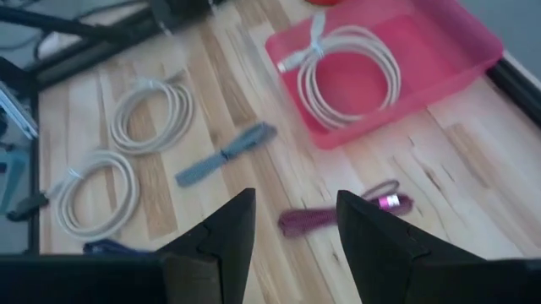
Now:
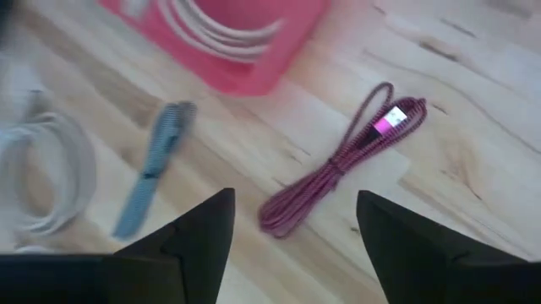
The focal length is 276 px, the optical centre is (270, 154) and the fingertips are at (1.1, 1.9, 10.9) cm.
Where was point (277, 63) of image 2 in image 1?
[343, 138]
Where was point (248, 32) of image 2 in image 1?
[337, 113]
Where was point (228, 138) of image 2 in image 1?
[287, 160]
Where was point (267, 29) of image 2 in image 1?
[350, 117]
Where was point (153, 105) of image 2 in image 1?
[251, 118]
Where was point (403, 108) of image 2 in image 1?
[400, 198]
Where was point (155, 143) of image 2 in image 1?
[241, 139]
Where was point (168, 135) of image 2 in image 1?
[252, 140]
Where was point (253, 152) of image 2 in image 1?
[297, 177]
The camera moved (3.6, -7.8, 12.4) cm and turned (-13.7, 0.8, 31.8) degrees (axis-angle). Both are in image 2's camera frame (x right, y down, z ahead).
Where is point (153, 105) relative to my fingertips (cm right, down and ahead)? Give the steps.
Match in image 1: (251, 118)
Lens distortion: small
With the camera's turn undone = (251, 118) rotated by (13.7, -0.8, -31.8) degrees = (211, 69)
Shift in x = 211 - 153 = 58 px
Pixels from centre = 211 - 270 = -59 px
Depth = (focal length · move right - pixels from centre · move ahead) / shift = (276 · 3.6 - (-59) · 12.4) / 58 = (993.6 - (-731.6)) / 58 = 1725.2 / 58 = 29.7 cm
Right of the camera = (x - centre x) · depth / focal length = (153 - 270) · 29.7 / 276 = -12.6 cm
Down from the camera = (y - centre y) · depth / focal length = (105 - 154) · 29.7 / 276 = -5.3 cm
From the fingertips = (right, down, depth) - fingertips = (-12.6, -5.3, 29.7) - (1.1, 1.9, 10.9) = (-13.7, -7.2, 18.8) cm
Would closing now pinch that exact spot? no
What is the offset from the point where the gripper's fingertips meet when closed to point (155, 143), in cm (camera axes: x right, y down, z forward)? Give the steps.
Match in image 1: (241, 139)
Lens distortion: small
With the camera's turn undone = (241, 139) rotated by (13.7, -0.8, -31.8) degrees = (214, 94)
Shift in x = 214 - 155 = 59 px
Pixels from centre = 214 - 270 = -56 px
Depth = (focal length · move right - pixels from centre · move ahead) / shift = (276 · 3.6 - (-56) · 12.4) / 59 = (993.6 - (-694.4)) / 59 = 1688 / 59 = 28.6 cm
Right of the camera = (x - centre x) · depth / focal length = (155 - 270) · 28.6 / 276 = -11.9 cm
Down from the camera = (y - centre y) · depth / focal length = (143 - 154) · 28.6 / 276 = -1.1 cm
From the fingertips = (right, down, depth) - fingertips = (-11.9, -1.1, 28.6) - (1.1, 1.9, 10.9) = (-13.0, -3.0, 17.7) cm
Would closing now pinch that exact spot? no
